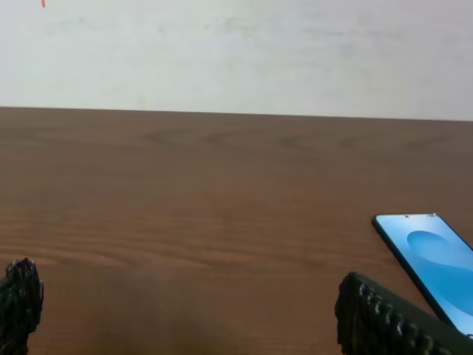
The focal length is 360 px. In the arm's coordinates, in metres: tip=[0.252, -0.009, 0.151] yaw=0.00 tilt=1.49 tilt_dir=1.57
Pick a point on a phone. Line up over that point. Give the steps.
Phone: pixel (470, 298)
Spot straight below the gripper: below the image
Gap right in the image ~ 0.239 m
Gap up in the image ~ 0.131 m
Image right, in the arm's axes = (cos(yaw), sin(yaw)) = (cos(0.00), sin(0.00)) = (1.000, 0.000)
Image up, in the arm's axes = (-sin(yaw), cos(yaw)) = (0.000, 1.000)
Move = gap right * image right + gap up * image up = 0.239 * (1.000, 0.000) + 0.131 * (0.000, 1.000) = (0.239, 0.131) m
New position = tip + move = (0.252, -0.009) + (0.239, 0.131) = (0.491, 0.122) m
Distance to move = sqrt(0.239**2 + 0.131**2) = 0.273 m
Lined up before the move (within 0.02 m)? 0.273 >= 0.02, so no
